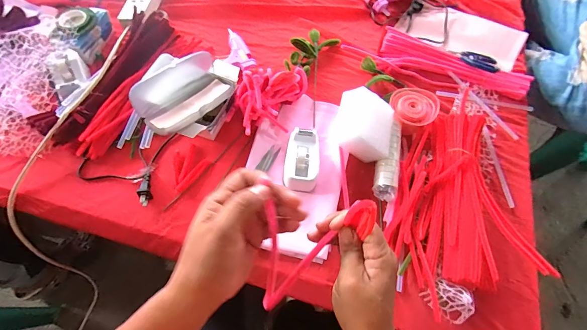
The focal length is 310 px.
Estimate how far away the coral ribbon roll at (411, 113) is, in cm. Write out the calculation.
Endpoints: (389, 103), (440, 103)
Physical span ≈ 9.5 cm
Apparent span = 440 - 389 = 51 px
Distance from the camera = focal length · physical span / apparent span = 310 · 9.5 / 51 = 57.7 cm
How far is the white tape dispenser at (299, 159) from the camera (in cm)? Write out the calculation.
Endpoints: (306, 129), (298, 191)
Physical span ≈ 10.3 cm
Apparent span = √((306 - 298)² + (191 - 129)²) = 63 px
Distance from the camera = focal length · physical span / apparent span = 310 · 10.3 / 63 = 50.7 cm
